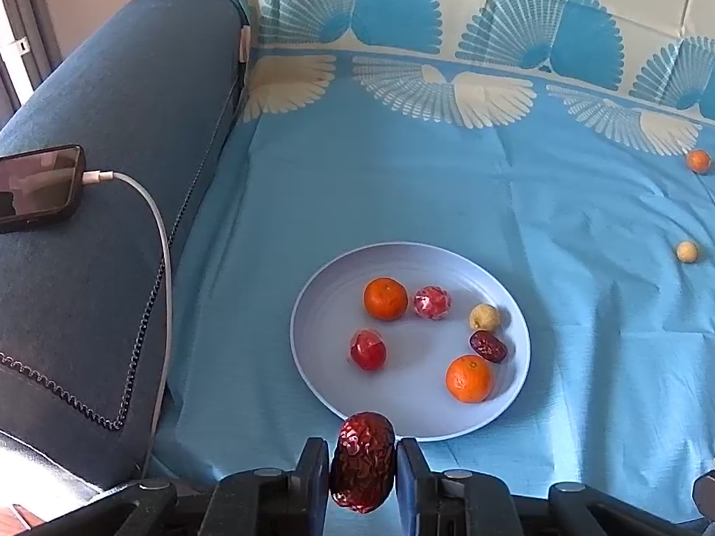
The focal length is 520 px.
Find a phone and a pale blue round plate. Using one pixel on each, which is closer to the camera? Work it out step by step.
Phone: at (30, 188), depth ≈ 30.1 cm
Pale blue round plate: at (408, 389), depth ≈ 41.1 cm
Compare the depths: 30.1 < 41.1
Closer to the camera: phone
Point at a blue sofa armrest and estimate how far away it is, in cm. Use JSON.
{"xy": [30, 335], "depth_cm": 26.7}
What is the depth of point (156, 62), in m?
0.462
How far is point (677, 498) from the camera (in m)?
0.361
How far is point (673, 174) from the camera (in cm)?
61.8
